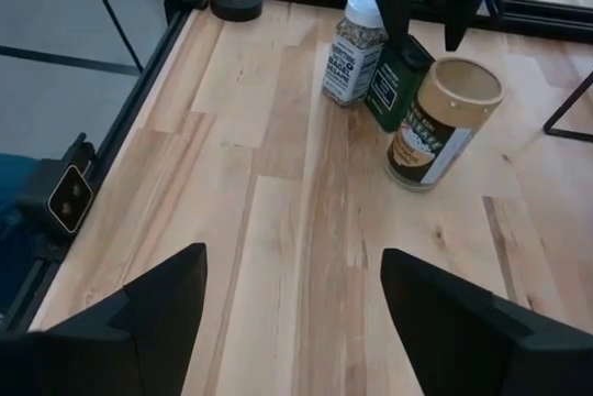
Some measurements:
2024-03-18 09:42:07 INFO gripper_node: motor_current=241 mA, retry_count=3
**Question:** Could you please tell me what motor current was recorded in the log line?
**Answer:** The recorded motor current was 241 mA.

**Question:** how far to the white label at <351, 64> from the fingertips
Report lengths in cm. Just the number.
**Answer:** 31.4

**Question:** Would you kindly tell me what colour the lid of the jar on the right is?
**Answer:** Tan or gold

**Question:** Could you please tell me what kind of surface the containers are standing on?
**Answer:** They are standing on a light wooden tabletop made of joined strips.

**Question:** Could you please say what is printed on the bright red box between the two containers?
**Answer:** That box is dark green, not red.

